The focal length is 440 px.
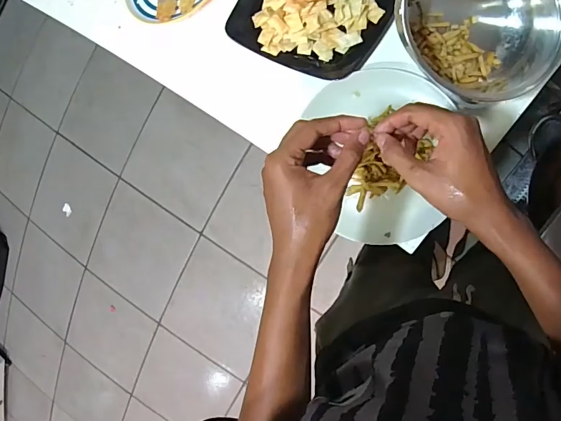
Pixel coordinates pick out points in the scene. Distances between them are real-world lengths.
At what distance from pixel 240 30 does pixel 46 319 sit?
1.710 meters

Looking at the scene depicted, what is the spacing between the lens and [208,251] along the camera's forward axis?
154.0 centimetres

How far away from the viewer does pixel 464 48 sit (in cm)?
52.0

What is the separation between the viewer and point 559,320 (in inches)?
11.92

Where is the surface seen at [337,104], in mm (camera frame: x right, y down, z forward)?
(78, -157, 634)

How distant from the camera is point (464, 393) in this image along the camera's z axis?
28.2 cm

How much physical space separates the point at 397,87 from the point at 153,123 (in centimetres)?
113.7

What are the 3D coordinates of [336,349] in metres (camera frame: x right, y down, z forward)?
(0.069, 0.176, 0.539)

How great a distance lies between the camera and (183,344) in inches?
63.20

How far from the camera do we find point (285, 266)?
37.9 centimetres

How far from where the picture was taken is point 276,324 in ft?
1.263

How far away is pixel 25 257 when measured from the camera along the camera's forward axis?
5.974 ft

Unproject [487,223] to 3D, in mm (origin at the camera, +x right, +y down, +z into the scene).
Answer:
(163, 6, 325)

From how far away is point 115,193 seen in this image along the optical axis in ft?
5.366
